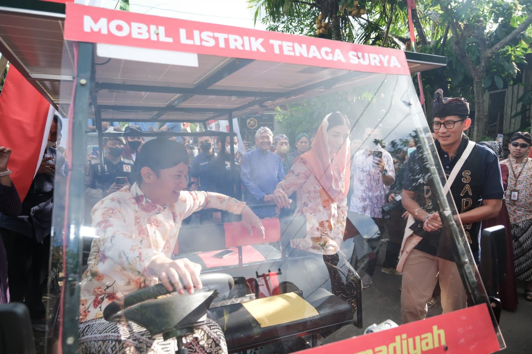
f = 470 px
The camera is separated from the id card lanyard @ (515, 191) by 3.38 meters.
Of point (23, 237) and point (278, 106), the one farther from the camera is point (23, 237).
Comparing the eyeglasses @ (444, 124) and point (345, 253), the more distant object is the eyeglasses @ (444, 124).
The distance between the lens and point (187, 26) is 1.24 meters.
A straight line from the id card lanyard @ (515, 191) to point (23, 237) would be 3.30 meters long.
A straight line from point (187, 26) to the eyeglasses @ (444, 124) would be 1.27 meters long.
